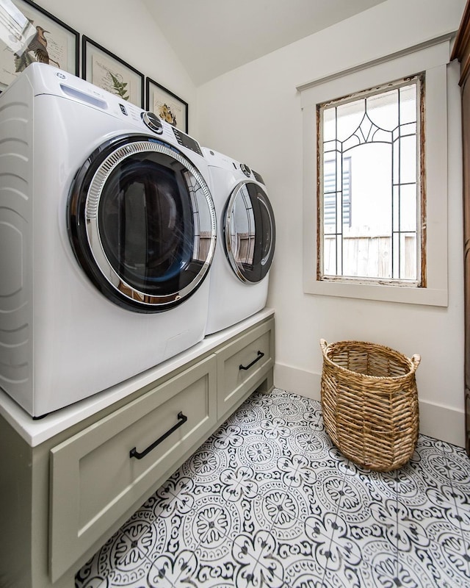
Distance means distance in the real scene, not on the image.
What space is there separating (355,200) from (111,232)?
4.72 feet

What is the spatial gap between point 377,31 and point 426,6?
0.22m

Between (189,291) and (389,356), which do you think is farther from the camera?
(389,356)

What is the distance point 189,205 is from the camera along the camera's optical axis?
3.47 feet

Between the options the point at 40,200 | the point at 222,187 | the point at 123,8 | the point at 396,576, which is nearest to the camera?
the point at 40,200

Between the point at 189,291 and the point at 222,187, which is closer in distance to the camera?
the point at 189,291

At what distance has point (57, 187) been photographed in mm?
690

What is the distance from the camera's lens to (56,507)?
0.69m

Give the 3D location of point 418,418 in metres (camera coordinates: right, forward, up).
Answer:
(0.83, 1.28, -0.56)

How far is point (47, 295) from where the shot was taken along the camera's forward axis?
2.27 feet

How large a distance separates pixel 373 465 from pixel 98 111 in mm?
1640

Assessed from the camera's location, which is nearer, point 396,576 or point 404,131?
point 396,576

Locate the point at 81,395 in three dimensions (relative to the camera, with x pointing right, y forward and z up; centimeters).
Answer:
(-42, 78, -28)

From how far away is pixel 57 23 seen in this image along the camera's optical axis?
1314mm

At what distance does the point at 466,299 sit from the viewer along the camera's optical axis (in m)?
1.34

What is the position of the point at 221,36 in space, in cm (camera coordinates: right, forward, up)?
(-9, 183, 166)

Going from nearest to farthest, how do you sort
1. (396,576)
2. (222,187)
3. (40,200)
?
(40,200) → (396,576) → (222,187)

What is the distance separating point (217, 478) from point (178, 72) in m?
2.50

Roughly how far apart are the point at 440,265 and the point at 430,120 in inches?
28.1

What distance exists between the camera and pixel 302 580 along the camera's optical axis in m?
0.83

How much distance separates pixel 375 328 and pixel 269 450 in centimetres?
88

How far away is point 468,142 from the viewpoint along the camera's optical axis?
125cm

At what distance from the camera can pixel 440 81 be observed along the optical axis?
4.44ft
